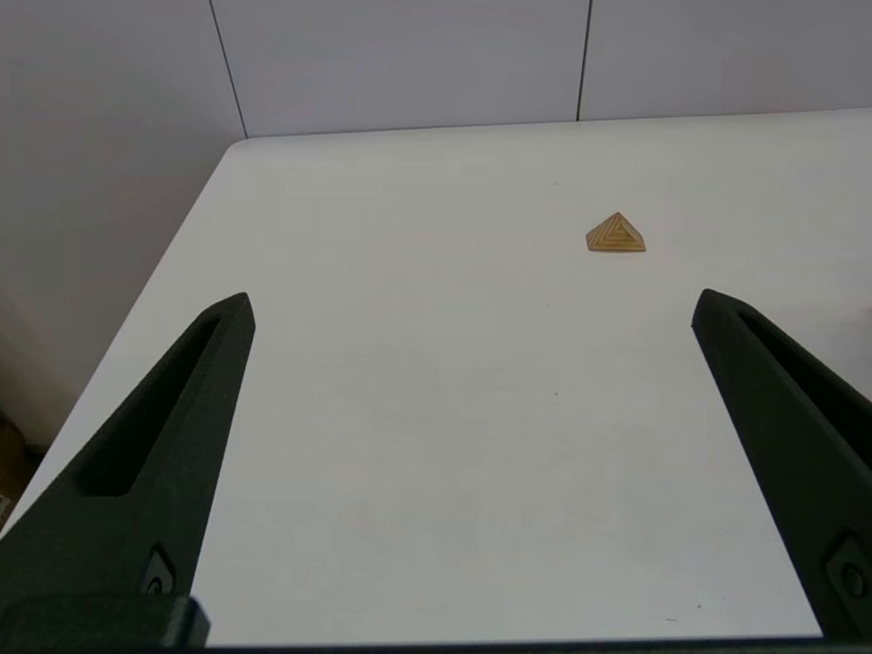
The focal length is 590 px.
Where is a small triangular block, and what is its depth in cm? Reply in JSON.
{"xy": [614, 237], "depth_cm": 49.5}
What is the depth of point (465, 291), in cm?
46.3
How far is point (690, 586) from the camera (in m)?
0.283
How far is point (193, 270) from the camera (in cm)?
49.7
